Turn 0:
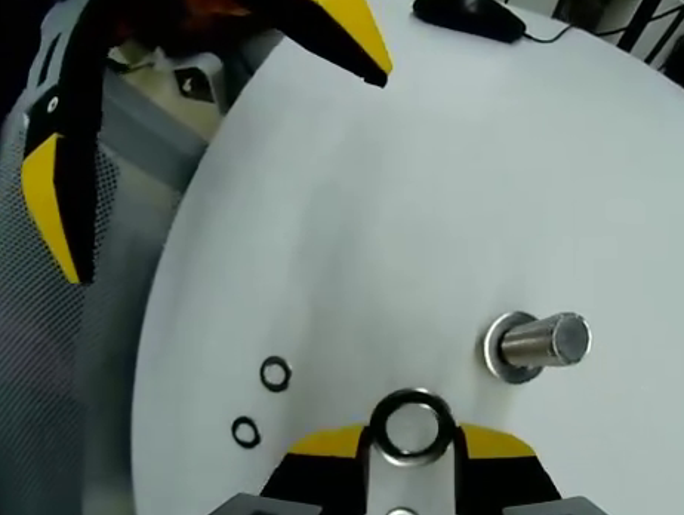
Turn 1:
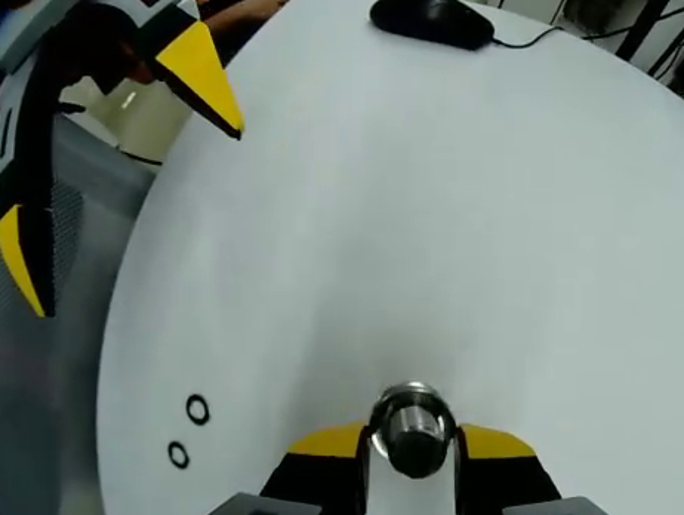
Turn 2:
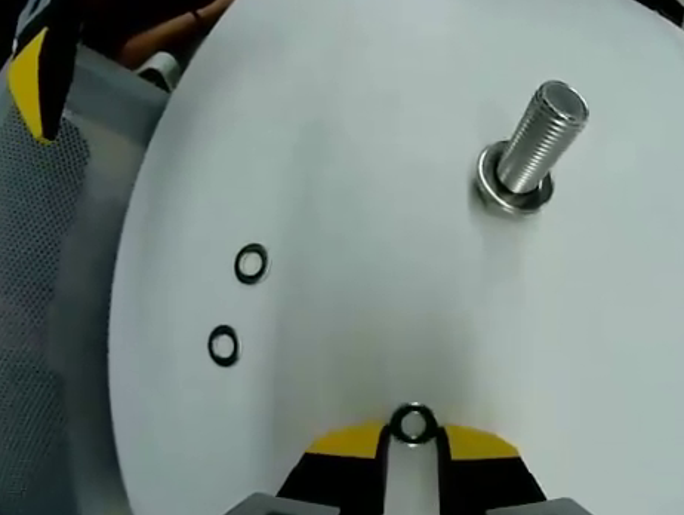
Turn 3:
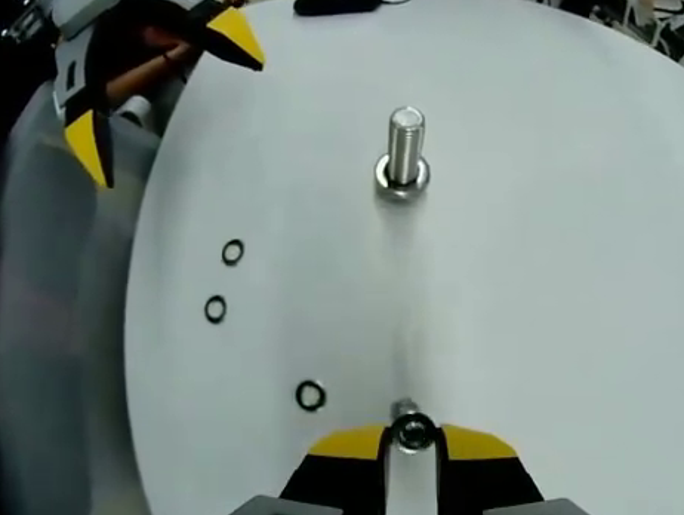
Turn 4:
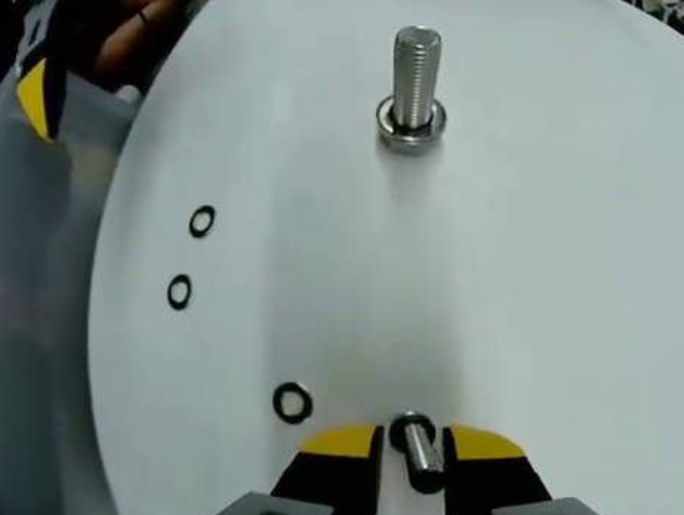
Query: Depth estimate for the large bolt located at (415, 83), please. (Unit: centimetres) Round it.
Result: 12 centimetres
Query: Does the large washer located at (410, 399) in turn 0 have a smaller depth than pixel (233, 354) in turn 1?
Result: yes
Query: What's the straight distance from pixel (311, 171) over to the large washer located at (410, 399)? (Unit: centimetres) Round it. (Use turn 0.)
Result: 14 centimetres
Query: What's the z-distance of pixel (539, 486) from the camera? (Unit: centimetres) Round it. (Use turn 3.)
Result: 13 centimetres
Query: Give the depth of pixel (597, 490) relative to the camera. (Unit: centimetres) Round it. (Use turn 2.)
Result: 8 centimetres
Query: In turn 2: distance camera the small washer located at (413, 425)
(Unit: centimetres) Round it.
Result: 11 centimetres
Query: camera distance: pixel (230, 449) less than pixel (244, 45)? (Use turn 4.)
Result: yes
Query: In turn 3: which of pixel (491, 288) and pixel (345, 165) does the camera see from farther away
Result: pixel (345, 165)
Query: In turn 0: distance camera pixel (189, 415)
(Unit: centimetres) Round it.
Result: 16 centimetres
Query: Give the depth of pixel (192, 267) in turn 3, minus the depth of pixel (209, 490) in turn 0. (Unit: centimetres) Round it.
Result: 7 centimetres
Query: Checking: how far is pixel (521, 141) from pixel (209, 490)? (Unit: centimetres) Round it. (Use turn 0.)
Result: 30 centimetres
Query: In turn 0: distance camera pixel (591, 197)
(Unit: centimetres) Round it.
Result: 16 centimetres
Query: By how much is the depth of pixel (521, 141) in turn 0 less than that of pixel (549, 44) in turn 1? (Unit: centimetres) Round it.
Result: 3 centimetres
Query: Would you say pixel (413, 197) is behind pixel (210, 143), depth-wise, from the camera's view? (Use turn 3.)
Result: no
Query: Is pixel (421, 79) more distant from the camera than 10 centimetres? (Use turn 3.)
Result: yes
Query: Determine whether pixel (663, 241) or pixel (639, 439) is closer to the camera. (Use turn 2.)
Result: pixel (639, 439)
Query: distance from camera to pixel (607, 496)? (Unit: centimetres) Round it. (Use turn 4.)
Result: 8 centimetres
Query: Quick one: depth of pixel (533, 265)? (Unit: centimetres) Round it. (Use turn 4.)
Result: 13 centimetres
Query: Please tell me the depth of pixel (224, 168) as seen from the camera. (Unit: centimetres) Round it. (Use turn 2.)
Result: 16 centimetres
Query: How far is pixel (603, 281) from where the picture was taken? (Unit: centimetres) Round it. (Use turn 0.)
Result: 14 centimetres
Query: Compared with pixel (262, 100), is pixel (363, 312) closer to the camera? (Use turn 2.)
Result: yes
